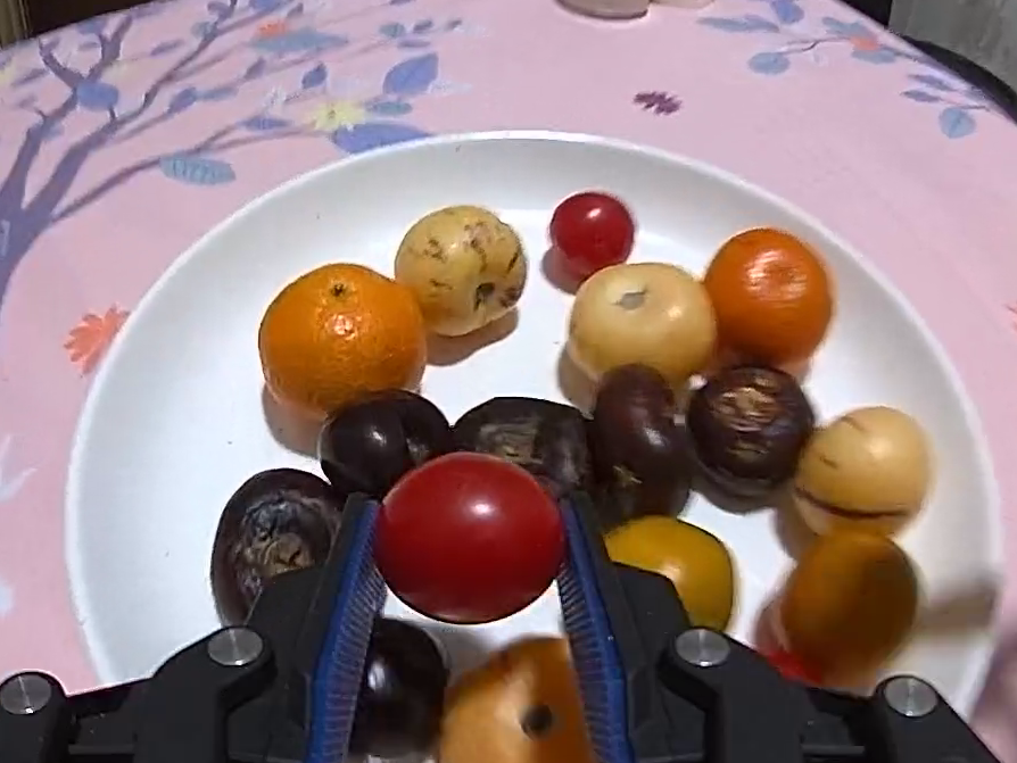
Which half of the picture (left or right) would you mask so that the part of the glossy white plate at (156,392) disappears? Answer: left
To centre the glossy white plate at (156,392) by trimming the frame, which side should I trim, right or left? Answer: right
